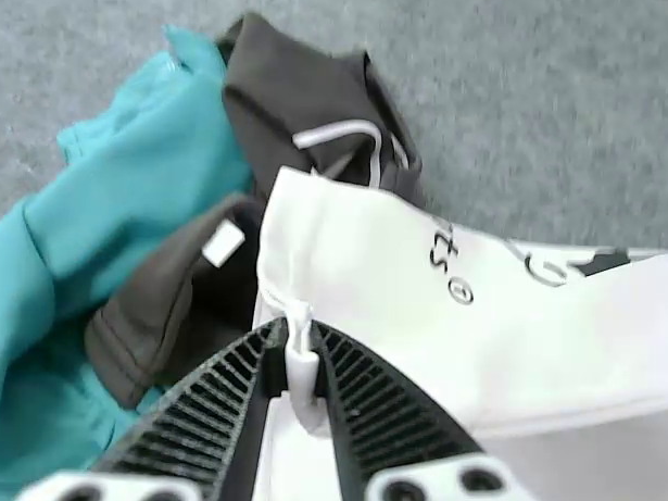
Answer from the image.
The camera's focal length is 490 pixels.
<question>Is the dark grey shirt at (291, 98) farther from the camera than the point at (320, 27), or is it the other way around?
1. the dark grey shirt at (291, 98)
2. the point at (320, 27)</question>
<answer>2. the point at (320, 27)</answer>
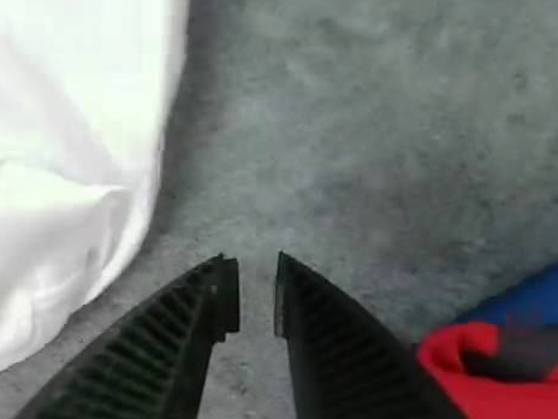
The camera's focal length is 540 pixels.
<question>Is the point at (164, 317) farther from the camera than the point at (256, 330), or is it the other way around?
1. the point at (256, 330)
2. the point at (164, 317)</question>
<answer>1. the point at (256, 330)</answer>
